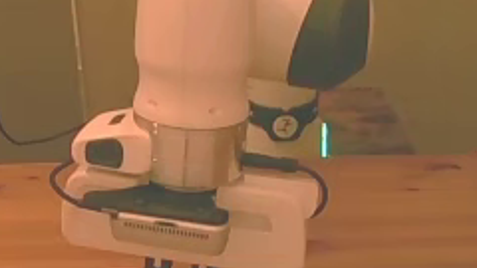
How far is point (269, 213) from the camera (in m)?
0.600
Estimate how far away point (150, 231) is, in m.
0.629
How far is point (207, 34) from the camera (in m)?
0.525
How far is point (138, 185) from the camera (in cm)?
60.7
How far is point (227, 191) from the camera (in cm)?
59.7
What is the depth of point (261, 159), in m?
0.594
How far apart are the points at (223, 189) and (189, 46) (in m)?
0.119
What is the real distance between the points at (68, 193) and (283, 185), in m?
0.169
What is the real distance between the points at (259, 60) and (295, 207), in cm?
11.9
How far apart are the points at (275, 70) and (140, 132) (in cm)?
12.4
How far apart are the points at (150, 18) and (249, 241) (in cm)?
18.8
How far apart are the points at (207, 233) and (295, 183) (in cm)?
7.8
